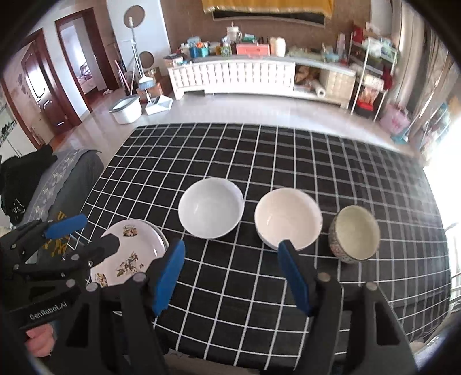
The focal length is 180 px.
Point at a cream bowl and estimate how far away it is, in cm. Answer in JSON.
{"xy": [288, 218], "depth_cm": 28.5}
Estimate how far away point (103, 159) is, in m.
1.101
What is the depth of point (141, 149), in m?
0.442
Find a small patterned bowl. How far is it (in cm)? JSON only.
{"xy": [354, 238], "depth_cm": 24.3}
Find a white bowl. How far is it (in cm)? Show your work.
Pixel: (211, 207)
Edge pixels: (181, 223), (241, 193)
Apparent size = √((241 − 181)² + (223 − 193)²) = 67 px
Physical size ≈ 11.1 cm
Depth = focal length × physical size / apparent size = 180 × 11.1 / 67 = 29.8 cm
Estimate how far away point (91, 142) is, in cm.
128.4
